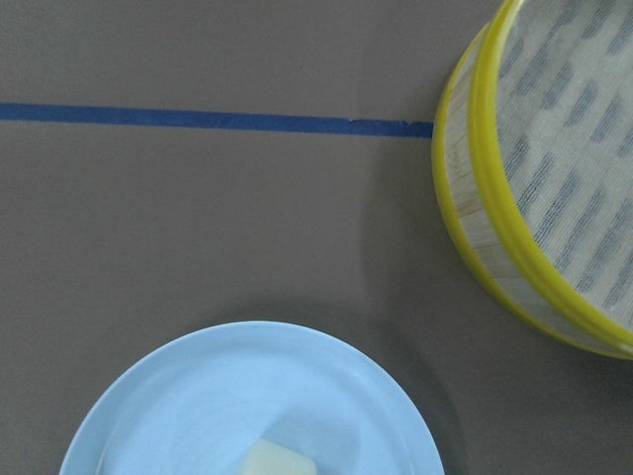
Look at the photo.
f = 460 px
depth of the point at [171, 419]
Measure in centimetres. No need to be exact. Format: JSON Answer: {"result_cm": 24}
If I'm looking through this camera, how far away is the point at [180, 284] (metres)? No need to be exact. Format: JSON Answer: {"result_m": 0.25}
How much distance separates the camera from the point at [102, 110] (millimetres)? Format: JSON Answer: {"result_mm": 256}
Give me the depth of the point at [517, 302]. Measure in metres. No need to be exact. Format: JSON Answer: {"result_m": 0.23}
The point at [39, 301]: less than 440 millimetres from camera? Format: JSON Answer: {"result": true}
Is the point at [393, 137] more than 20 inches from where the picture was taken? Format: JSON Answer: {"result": false}
